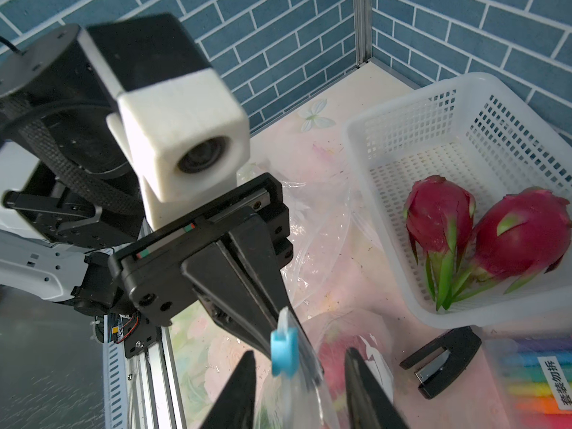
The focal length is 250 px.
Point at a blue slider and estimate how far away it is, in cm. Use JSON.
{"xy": [284, 349], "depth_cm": 9.0}
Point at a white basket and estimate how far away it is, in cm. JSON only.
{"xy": [432, 86], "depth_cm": 42.7}
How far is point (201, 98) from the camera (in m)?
0.07
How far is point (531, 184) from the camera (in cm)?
37.3
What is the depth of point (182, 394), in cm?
41.2
